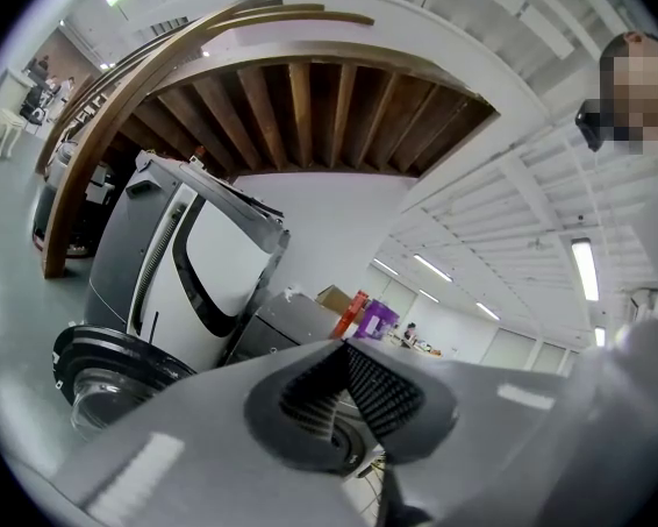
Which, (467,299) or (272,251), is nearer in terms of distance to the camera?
(272,251)

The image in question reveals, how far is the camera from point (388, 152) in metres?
1.410

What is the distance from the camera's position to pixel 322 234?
1.825 meters

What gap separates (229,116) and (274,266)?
124.4 centimetres

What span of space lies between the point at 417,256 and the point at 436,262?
1.592 feet

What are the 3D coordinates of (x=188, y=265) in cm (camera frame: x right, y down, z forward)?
(-45.2, 1.2, 48.5)

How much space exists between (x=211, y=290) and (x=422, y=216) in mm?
2954

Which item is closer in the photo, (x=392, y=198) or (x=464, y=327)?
(x=392, y=198)

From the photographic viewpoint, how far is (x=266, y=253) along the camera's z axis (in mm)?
669

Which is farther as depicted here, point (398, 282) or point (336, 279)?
point (398, 282)

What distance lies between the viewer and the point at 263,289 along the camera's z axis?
1.686 m

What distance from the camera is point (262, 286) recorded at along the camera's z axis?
1539mm

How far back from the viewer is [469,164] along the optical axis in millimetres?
1070

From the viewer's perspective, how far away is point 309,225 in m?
1.805

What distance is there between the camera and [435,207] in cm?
220.9

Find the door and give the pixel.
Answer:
[107, 372]

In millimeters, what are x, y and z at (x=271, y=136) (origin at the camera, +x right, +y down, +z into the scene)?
(-477, -1015, 1184)

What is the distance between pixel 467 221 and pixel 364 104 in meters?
2.077
